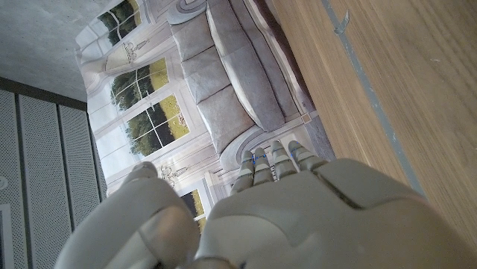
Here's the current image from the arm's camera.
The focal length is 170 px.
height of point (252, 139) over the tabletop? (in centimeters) 23.0cm
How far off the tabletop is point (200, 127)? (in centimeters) 40.3cm
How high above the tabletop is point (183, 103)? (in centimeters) 43.3cm
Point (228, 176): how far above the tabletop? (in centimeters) 35.0cm
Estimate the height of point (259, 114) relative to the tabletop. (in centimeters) 17.8cm
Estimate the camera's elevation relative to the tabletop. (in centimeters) 17.1cm
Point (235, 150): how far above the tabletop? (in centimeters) 29.8cm
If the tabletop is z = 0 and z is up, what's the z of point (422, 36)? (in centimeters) 0.0cm
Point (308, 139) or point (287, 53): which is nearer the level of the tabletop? point (287, 53)
